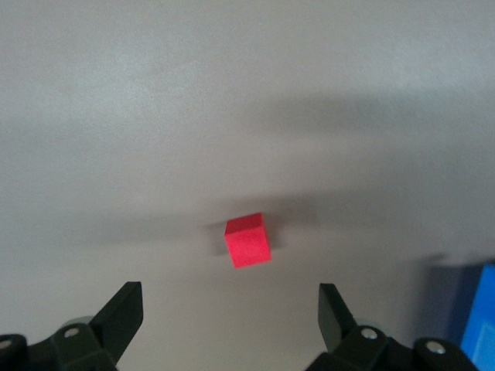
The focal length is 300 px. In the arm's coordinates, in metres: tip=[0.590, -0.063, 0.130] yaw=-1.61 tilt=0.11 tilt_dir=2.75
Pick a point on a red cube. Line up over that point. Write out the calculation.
Red cube: pixel (246, 239)
Going straight down, the gripper lands at: (241, 240)
Offset right in the picture ≈ 0.004 m
Offset up in the picture ≈ 0.001 m
Picture right, in the arm's axes = (cos(yaw), sin(yaw)) = (cos(-1.61), sin(-1.61)) = (-0.039, -0.999)
Picture up, in the arm's axes = (-sin(yaw), cos(yaw)) = (0.999, -0.039)
Move = offset right × picture right + offset up × picture up = 0.004 × (-0.039, -0.999) + 0.001 × (0.999, -0.039) = (0.001, -0.004) m
New position = tip + move = (0.590, -0.063) + (0.001, -0.004) = (0.591, -0.067) m
Length of the move = √(0.001² + (-0.004)²) = 0.004 m
Lined up already (within 0.02 m)? 0.004 < 0.02, so yes
